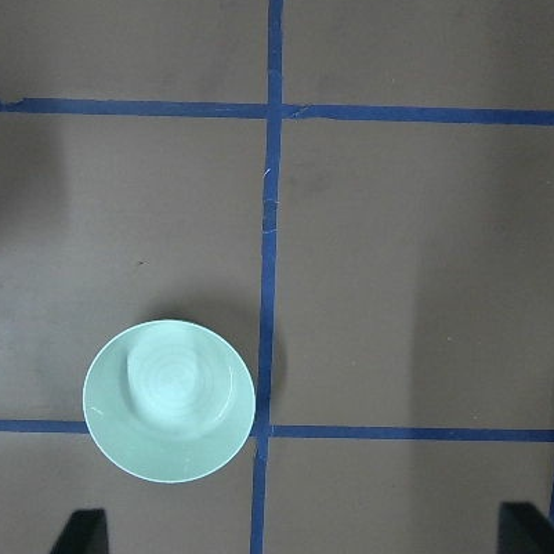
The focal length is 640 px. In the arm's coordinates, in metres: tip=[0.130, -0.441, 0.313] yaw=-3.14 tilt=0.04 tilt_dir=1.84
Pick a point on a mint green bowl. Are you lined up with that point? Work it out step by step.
Mint green bowl: at (167, 399)
Where the gripper would land: (264, 305)
Error right in the picture ≈ -0.074 m
Error up in the picture ≈ -0.072 m
Picture right, in the arm's axes = (cos(yaw), sin(yaw)) = (cos(-3.14), sin(-3.14)) = (-1.000, -0.002)
Picture up, in the arm's axes = (-sin(yaw), cos(yaw)) = (0.002, -1.000)
Move = error right * picture right + error up * picture up = -0.074 * (-1.000, -0.002) + (-0.072) * (0.002, -1.000) = (0.074, 0.072) m
Target = tip + move = (0.130, -0.441) + (0.074, 0.072) = (0.204, -0.369) m
Length of the move = sqrt(0.074^2 + 0.072^2) = 0.103 m
Lined up (within 0.02 m)? 0.103 >= 0.02, so no
